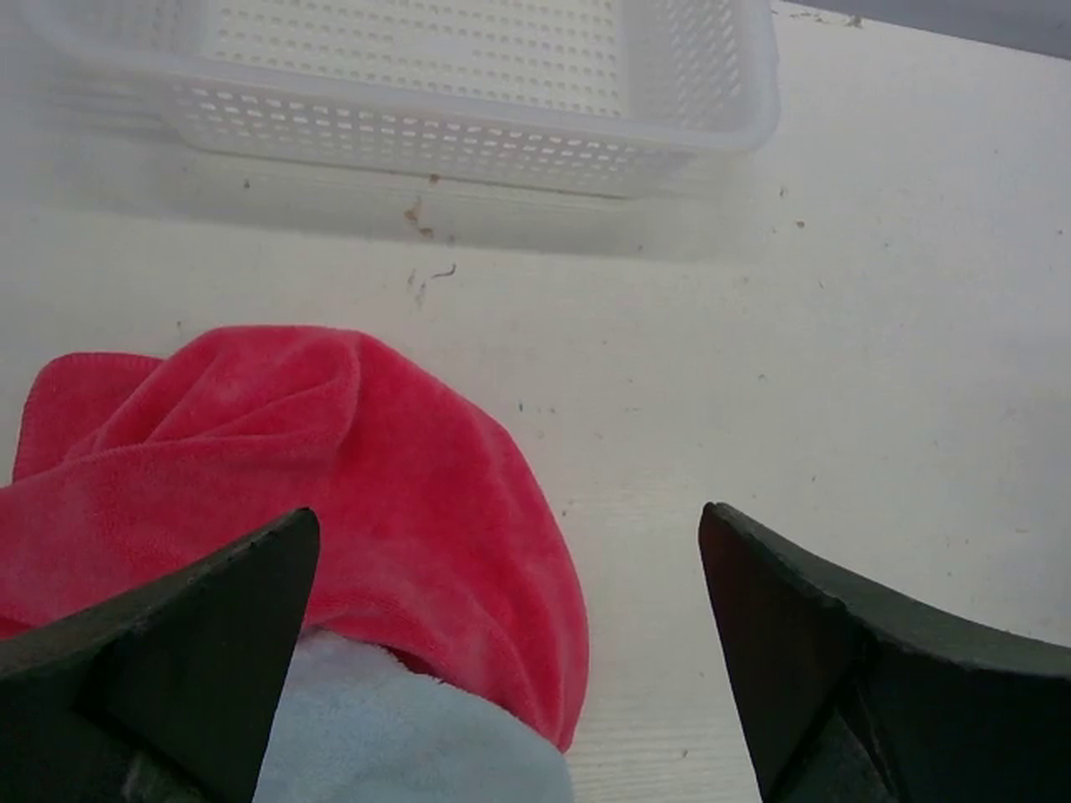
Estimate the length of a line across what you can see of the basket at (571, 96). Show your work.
Physical size ~ 31.3 cm
Edge pixels: (143, 98), (777, 98)
Apparent size = 777 - 143 = 634 px
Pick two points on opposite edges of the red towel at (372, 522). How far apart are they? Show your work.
Physical size ~ 26.2 cm
Edge pixels: (18, 453), (570, 562)
Apparent size = sqrt((570 - 18)**2 + (562 - 453)**2) = 563 px
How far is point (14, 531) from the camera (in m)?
0.248
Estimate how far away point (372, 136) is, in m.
0.330
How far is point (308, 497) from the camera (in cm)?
29.7
